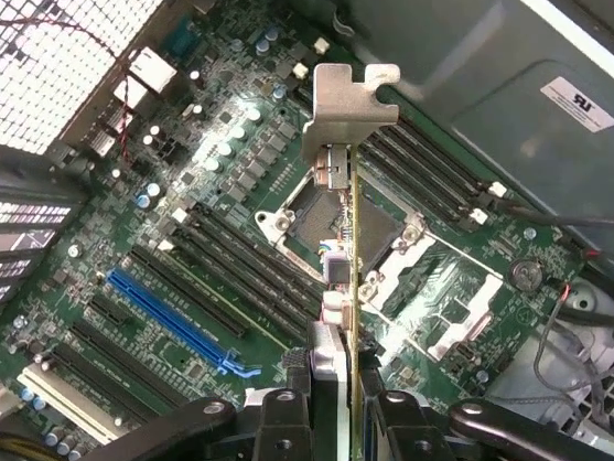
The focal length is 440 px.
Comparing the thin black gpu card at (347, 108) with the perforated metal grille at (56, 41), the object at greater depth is the perforated metal grille.
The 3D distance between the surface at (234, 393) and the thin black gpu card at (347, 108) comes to 22.3 cm.
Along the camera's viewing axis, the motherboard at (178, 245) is 27.4 cm out.
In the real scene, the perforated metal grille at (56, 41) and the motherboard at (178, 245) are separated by 12.8 cm, point to point.
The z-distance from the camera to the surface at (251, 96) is 28.2 cm.
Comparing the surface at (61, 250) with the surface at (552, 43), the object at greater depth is the surface at (61, 250).
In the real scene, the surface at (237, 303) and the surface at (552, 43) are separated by 21.6 cm, point to point.
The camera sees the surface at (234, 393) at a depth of 28.3 cm.
